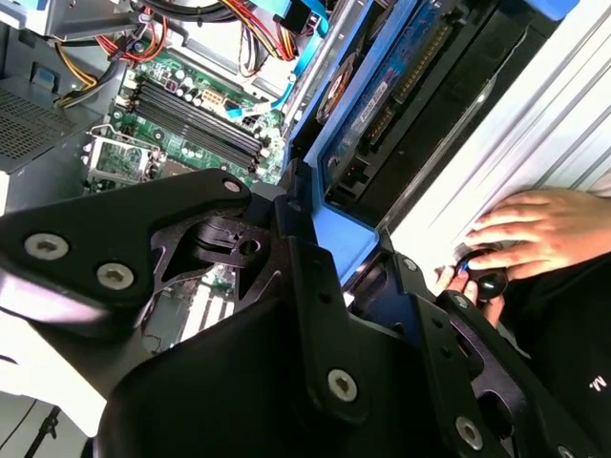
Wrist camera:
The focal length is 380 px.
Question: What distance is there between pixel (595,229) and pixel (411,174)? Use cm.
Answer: The vector from pixel (595,229) to pixel (411,174) has a length of 41 cm.

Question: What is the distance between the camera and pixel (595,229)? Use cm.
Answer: The z-distance from the camera to pixel (595,229) is 43 cm.

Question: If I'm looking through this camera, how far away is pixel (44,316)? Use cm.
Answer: Judging by eye, pixel (44,316) is 6 cm from the camera.

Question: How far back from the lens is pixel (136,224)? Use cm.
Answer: From the lens, pixel (136,224) is about 8 cm away.

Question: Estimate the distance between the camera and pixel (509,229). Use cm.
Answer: From the viewpoint of this photo, pixel (509,229) is 44 cm away.

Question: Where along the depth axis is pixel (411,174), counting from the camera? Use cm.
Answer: The camera sees pixel (411,174) at a depth of 14 cm.

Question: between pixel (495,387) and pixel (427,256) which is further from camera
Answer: When pixel (495,387) and pixel (427,256) are compared by camera distance, the farther is pixel (427,256).

